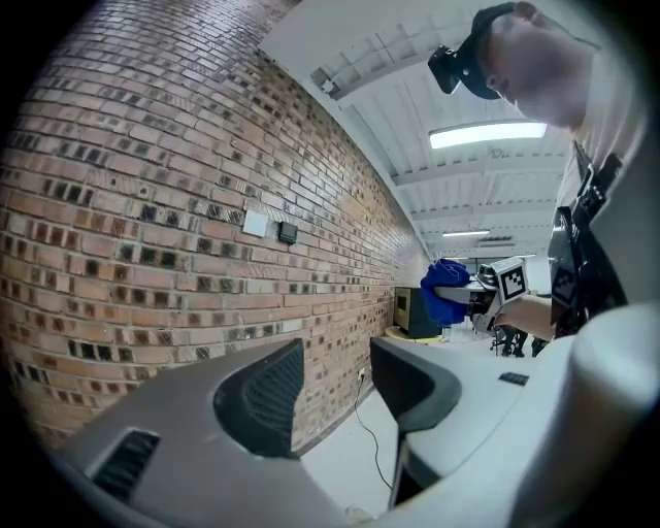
**Question:** Point to a panel, then give the depth in m.
**Answer:** x=289, y=234, 0.687 m

**Question:** Find the distance between the spot at x=354, y=230 and the spot at x=345, y=393. [m]
**Answer:** 1.343

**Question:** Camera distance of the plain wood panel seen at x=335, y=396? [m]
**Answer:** plain wood panel not visible

